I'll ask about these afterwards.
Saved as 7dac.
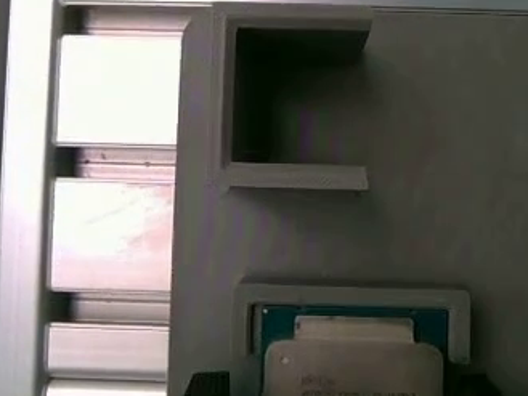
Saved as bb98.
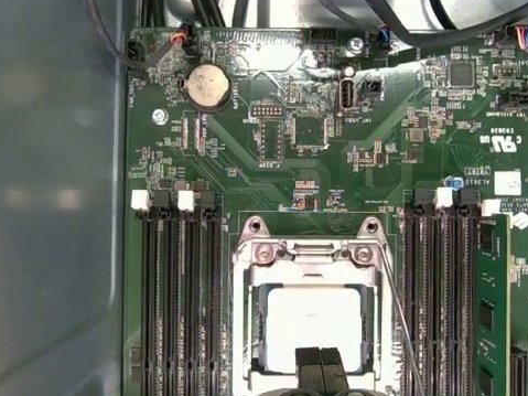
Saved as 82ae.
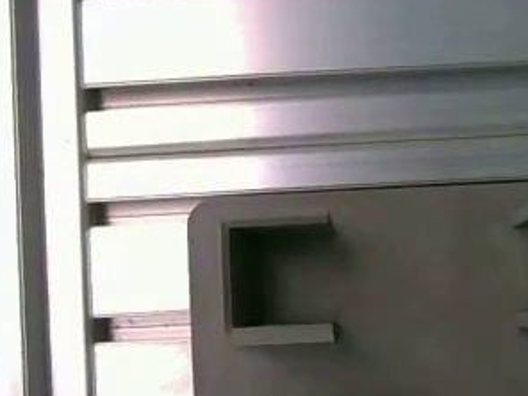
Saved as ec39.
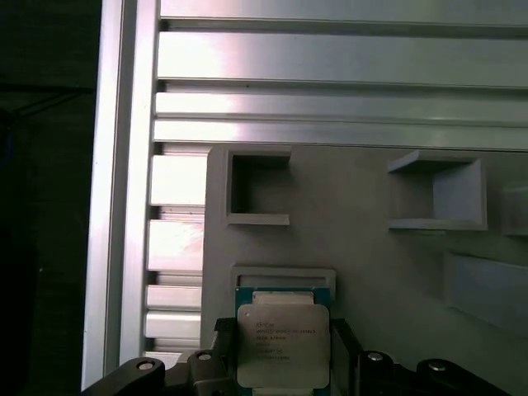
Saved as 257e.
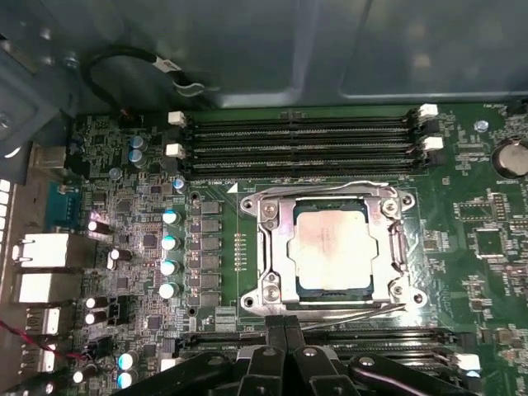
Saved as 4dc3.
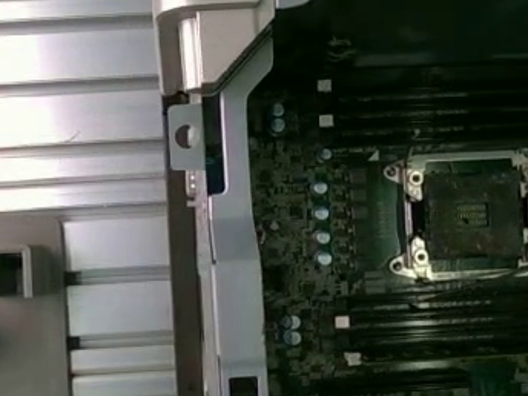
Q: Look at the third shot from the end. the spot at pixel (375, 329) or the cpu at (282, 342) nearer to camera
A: the cpu at (282, 342)
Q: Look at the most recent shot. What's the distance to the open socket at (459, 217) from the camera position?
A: 376 millimetres
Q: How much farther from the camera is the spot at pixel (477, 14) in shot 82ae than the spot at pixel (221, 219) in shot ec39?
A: 52 millimetres
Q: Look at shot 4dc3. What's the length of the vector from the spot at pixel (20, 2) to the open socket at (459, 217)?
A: 299 millimetres
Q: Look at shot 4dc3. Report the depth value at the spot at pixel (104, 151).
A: 372 millimetres
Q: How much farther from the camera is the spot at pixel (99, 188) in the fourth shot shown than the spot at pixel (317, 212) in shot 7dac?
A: 33 millimetres
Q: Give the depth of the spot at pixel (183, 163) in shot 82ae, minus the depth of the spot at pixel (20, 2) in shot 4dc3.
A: -123 millimetres
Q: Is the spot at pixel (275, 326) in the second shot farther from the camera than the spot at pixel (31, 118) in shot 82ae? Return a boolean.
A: false
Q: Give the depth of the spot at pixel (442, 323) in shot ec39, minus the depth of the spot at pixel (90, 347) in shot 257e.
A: 25 millimetres
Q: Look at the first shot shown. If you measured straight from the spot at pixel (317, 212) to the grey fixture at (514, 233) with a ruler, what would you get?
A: 52 millimetres
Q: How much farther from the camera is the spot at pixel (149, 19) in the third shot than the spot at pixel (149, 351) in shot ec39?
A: 61 millimetres
